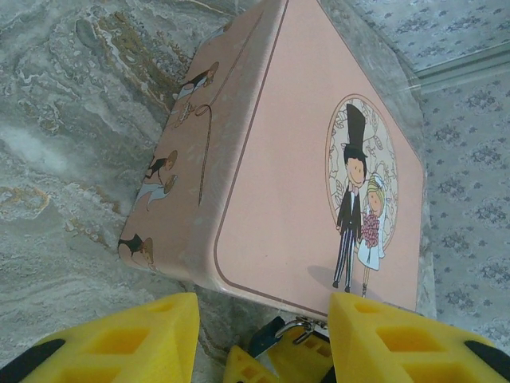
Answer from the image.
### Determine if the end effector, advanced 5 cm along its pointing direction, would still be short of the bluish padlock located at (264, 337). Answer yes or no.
yes

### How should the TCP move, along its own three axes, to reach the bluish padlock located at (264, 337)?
right: 0.2 cm; down: 13.1 cm; forward: 9.8 cm

